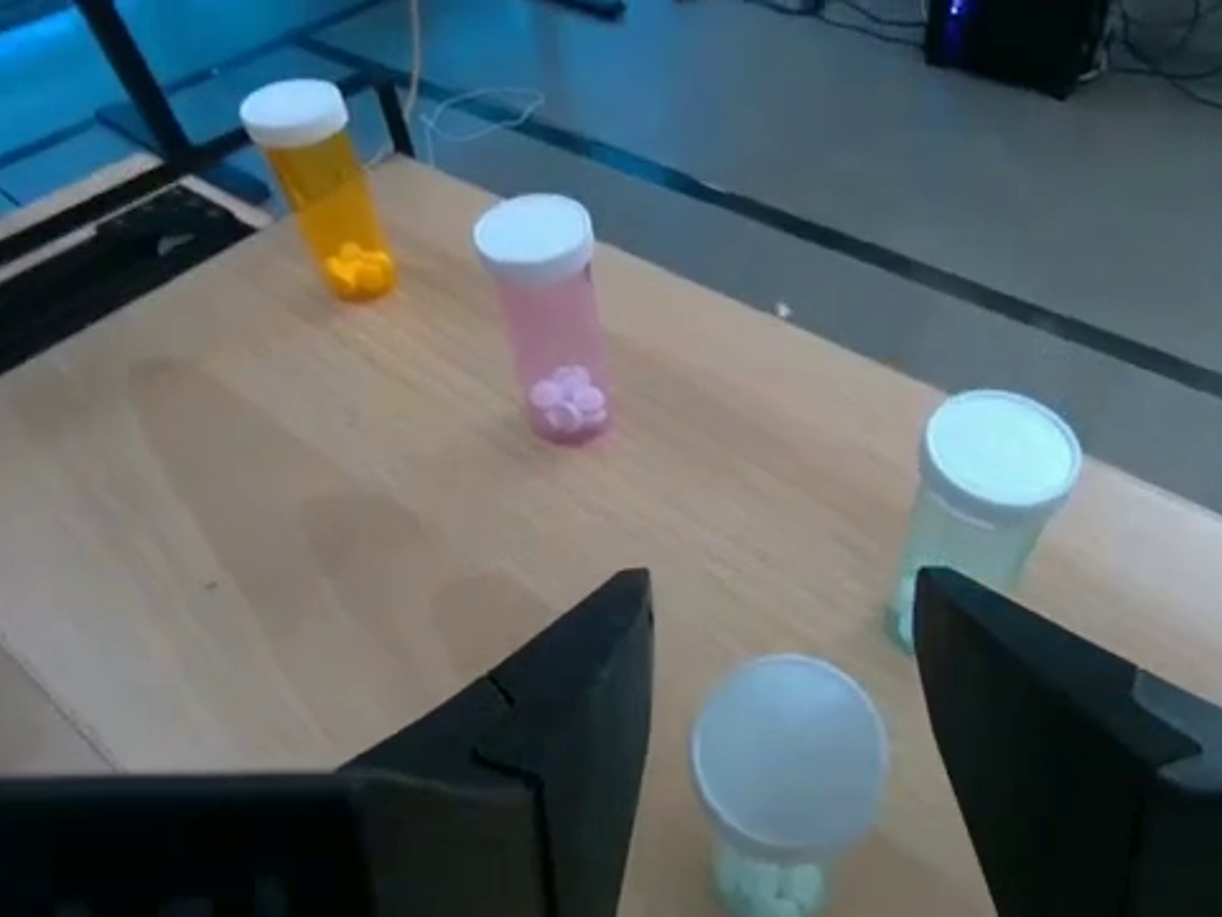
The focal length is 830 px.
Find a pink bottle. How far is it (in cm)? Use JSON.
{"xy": [546, 317], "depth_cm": 19.5}
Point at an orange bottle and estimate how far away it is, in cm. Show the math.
Pixel: (324, 184)
Edge pixels: (290, 207), (363, 170)
Span in pixels = √((363 − 290)² + (207 − 170)²) = 82 px
Real span ≈ 2.4 cm
Distance from the camera = focal length × real span ÷ span in pixels = 830 × 2.4 ÷ 82 = 24.3 cm
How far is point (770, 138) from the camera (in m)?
2.274
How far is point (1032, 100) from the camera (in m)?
2.383
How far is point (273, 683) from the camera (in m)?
0.181
